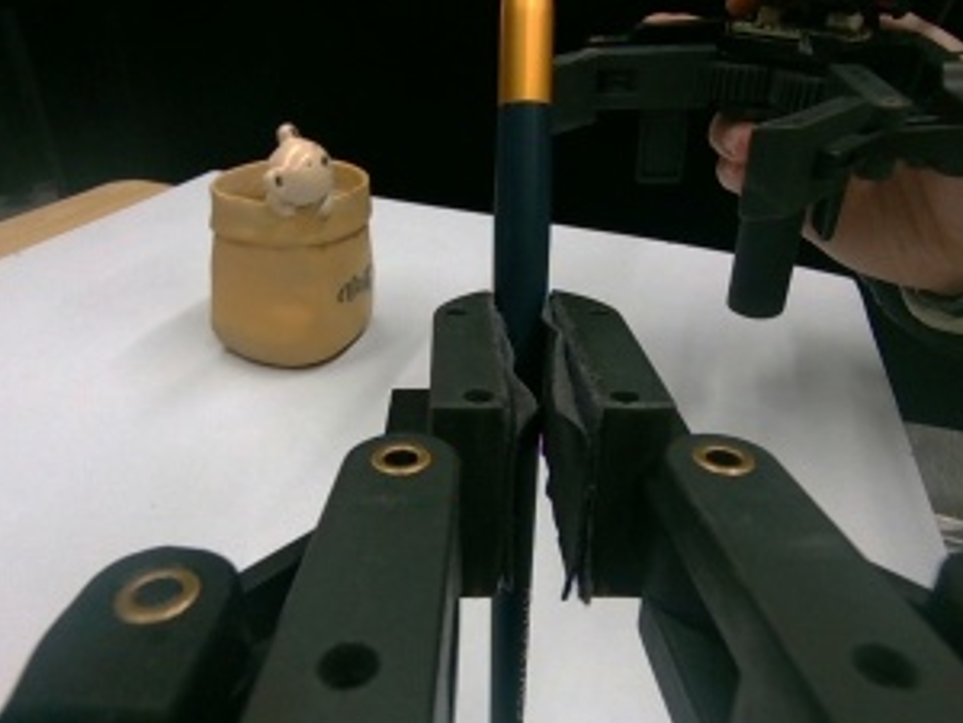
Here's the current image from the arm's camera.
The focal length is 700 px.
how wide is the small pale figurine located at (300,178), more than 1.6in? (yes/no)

No

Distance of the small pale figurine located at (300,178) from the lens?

That's 27.9cm.

